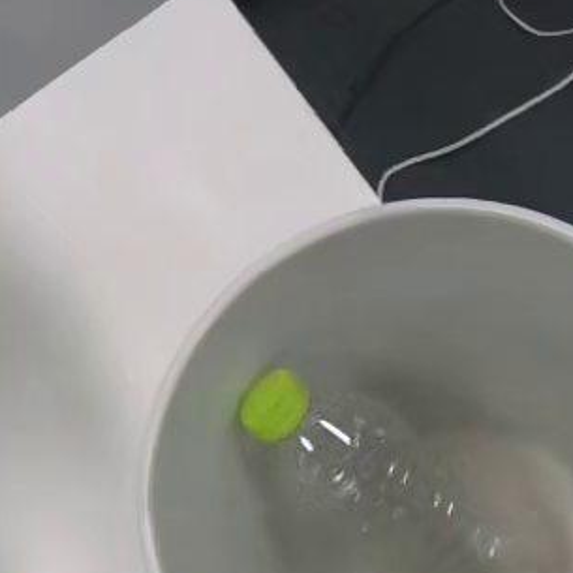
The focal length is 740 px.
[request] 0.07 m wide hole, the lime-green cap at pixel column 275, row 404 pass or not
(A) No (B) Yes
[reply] (B) Yes
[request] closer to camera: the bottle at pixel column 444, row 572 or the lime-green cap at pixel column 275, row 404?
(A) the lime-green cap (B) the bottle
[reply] (A) the lime-green cap
